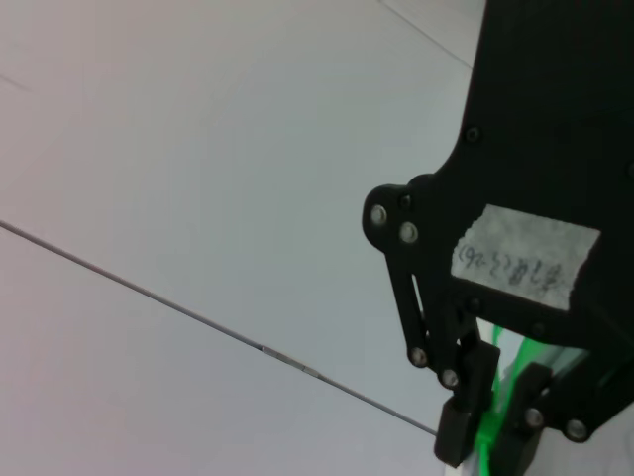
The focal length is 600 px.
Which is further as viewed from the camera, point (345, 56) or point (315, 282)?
point (345, 56)

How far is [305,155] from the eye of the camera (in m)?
0.496

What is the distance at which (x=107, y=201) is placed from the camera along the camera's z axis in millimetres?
398

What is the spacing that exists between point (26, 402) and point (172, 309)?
0.323 ft

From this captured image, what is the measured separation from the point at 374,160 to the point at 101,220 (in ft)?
0.807

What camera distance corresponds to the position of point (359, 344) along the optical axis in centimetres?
45.3

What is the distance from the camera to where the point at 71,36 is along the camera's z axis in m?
0.429

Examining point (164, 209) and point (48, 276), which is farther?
point (164, 209)

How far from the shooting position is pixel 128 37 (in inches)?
17.78

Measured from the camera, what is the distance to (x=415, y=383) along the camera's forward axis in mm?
466

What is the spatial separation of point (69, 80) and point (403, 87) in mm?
314

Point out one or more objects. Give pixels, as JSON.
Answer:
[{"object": "zipper", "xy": [486, 423]}]

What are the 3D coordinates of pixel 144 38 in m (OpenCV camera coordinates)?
(-0.125, -0.153, 0.459)

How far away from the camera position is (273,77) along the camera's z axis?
1.676 feet

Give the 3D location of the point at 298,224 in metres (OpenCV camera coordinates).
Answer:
(-0.009, -0.013, 0.466)

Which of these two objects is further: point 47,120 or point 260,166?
point 260,166

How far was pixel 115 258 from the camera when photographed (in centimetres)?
38.6
